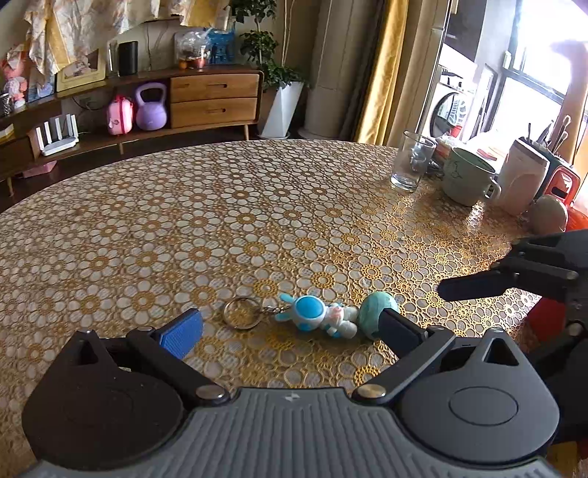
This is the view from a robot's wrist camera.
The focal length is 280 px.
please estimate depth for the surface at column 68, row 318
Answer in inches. 6 in
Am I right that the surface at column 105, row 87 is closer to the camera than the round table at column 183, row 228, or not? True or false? false
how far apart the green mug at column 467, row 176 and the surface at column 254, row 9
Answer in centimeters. 151 cm
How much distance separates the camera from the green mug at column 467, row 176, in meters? 0.35 m
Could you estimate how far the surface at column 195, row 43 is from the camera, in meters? 1.13 m
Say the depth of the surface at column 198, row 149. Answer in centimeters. 39 cm
